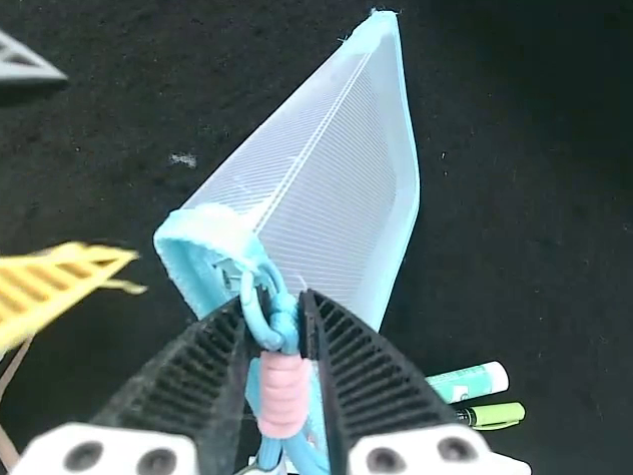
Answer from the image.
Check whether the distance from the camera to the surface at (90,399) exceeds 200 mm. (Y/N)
Y
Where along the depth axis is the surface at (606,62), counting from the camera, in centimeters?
34.3 cm
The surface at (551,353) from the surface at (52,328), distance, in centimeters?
33.8 cm
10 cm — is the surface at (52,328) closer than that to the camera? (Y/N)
N
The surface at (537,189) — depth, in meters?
0.333 m
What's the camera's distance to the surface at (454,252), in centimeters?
32.3 cm
